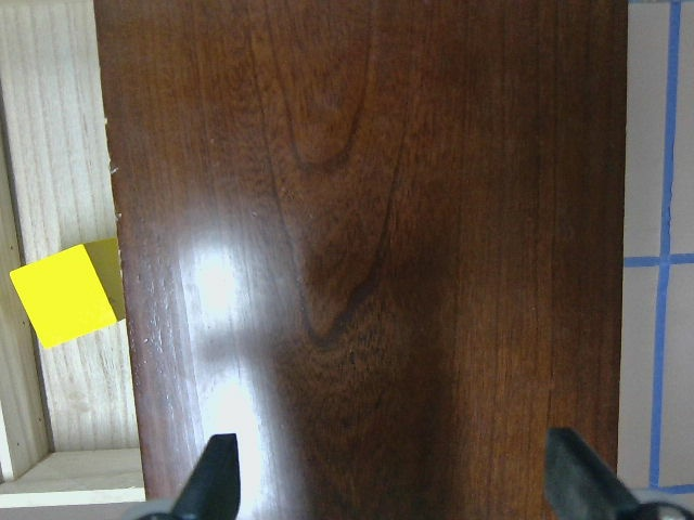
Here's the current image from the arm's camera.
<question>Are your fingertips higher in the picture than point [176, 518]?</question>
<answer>Yes.</answer>
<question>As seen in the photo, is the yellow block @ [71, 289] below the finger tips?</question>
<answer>No.</answer>
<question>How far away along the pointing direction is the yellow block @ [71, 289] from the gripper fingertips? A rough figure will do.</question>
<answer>0.14 m.</answer>
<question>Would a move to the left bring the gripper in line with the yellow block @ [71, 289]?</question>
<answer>Yes.</answer>
